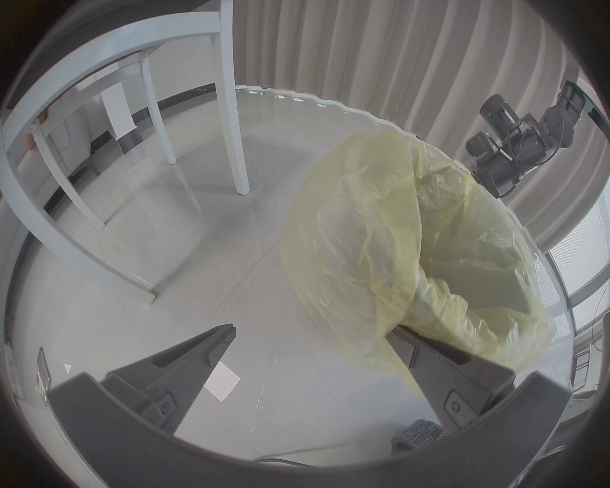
| pixel column 199, row 146 depth from viewpoint | 55cm |
| sensor-to-pixel column 202, row 213 distance | 38cm |
| distance from pixel column 319, row 130 to pixel column 202, row 213 | 66cm |
| camera-to-pixel column 301, row 362 distance | 24cm |
| sensor-to-pixel column 268, row 344 distance | 25cm |
| pixel column 202, row 254 depth (from camera) | 32cm |
| pixel column 319, row 130 depth estimate | 70cm |
| pixel column 273, row 268 z-depth | 33cm |
